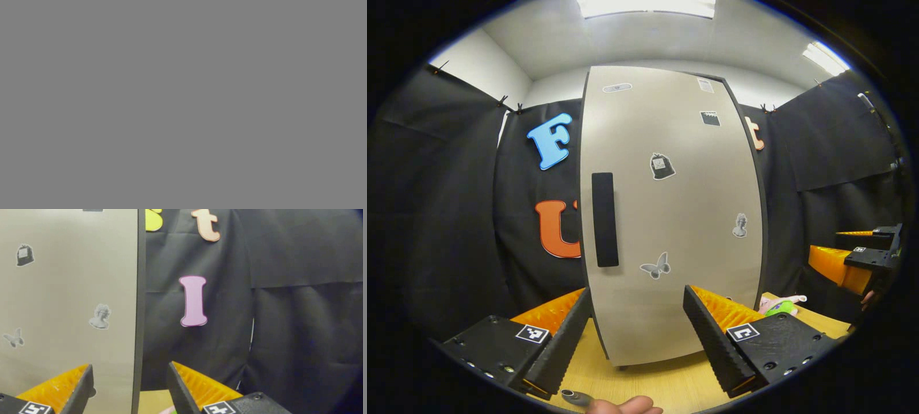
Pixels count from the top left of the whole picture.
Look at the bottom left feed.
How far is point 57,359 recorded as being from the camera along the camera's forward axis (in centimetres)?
22.7

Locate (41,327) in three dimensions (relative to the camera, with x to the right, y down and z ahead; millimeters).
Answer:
(-227, 35, 211)

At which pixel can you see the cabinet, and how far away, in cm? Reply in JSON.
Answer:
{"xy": [62, 291], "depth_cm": 22.0}

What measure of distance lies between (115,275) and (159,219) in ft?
2.072

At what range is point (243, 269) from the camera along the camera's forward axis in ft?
2.891

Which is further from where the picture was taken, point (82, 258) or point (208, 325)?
point (208, 325)

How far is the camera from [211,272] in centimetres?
81.5

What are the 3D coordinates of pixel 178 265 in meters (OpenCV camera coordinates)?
(-0.007, -0.236, 0.760)

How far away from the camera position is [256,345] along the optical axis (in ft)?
2.997

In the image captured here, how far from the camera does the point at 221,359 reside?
0.887m

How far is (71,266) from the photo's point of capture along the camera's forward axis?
222 mm

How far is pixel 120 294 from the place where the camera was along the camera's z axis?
0.254 meters

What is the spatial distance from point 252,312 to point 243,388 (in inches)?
21.04

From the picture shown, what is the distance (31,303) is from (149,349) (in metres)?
0.599

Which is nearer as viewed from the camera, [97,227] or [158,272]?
[97,227]

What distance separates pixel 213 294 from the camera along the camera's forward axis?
0.828m

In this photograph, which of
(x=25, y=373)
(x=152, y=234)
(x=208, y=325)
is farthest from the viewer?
(x=208, y=325)

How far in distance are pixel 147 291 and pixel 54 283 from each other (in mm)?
517
